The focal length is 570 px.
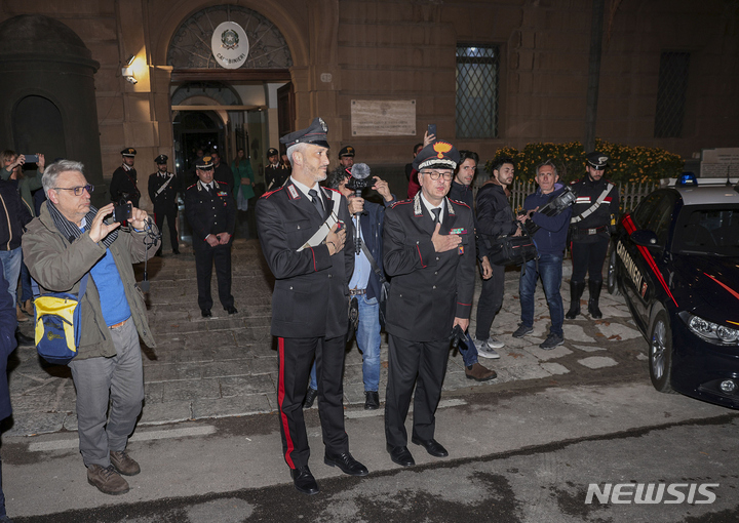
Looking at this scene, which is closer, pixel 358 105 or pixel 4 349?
pixel 4 349

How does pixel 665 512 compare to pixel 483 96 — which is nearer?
pixel 665 512

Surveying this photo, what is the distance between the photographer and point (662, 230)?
6.49m

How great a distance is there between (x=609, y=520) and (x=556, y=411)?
5.38ft

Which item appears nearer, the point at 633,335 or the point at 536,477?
the point at 536,477

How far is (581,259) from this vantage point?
7.81m

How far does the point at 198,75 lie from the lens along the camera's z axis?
1489 centimetres

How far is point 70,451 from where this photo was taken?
184 inches

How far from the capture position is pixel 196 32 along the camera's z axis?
14.6 metres

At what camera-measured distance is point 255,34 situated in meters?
15.1

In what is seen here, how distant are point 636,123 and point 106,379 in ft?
58.1

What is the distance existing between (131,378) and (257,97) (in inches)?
824

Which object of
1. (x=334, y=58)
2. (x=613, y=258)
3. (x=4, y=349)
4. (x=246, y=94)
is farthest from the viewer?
(x=246, y=94)

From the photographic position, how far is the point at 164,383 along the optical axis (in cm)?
595

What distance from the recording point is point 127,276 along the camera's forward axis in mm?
4102

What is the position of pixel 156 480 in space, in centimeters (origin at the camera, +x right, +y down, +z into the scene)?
(-157, 162, 424)

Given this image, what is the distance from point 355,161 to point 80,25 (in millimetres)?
7217

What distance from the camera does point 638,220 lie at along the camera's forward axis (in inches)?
297

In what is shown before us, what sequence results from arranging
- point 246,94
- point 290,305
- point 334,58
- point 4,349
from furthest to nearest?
1. point 246,94
2. point 334,58
3. point 290,305
4. point 4,349

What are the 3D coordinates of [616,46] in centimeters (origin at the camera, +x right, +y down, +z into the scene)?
(733, -638, 1705)

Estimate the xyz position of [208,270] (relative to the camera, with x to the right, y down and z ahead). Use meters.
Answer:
(-2.26, 0.12, 8.09)

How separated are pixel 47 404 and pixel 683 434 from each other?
19.0 ft

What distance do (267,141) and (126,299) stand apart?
19431 mm
